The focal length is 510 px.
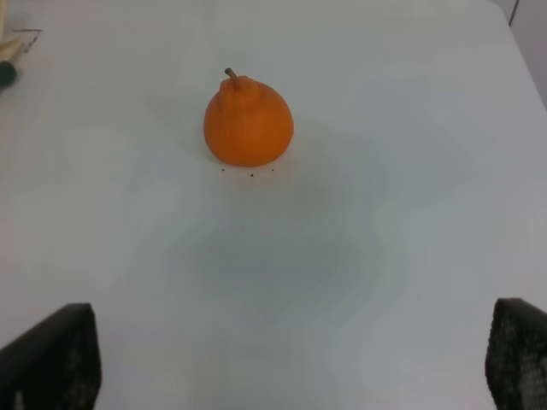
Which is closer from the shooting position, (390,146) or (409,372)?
(409,372)

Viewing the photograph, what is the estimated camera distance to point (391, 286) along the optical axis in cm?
41.3

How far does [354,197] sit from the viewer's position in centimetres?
47.2

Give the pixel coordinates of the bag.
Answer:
(12, 49)

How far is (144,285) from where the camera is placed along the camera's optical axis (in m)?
0.422

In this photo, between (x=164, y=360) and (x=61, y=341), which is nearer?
(x=61, y=341)

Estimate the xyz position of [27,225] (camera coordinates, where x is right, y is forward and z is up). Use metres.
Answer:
(-0.218, 0.465, -0.015)

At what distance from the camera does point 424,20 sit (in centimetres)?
64.4

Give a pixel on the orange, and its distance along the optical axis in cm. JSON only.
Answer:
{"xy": [247, 125], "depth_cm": 44.5}

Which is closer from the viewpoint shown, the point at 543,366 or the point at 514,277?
the point at 543,366

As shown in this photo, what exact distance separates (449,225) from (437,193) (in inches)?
1.47

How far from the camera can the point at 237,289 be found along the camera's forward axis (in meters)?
0.416

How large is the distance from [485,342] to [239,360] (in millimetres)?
181

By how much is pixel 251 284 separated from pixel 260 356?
0.062 metres

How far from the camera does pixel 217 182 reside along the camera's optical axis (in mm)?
490

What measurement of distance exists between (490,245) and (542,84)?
0.410 metres

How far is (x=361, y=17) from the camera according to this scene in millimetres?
653

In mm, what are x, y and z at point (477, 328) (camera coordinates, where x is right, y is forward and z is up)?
(154, 389, -90)

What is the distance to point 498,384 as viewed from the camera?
11.7cm
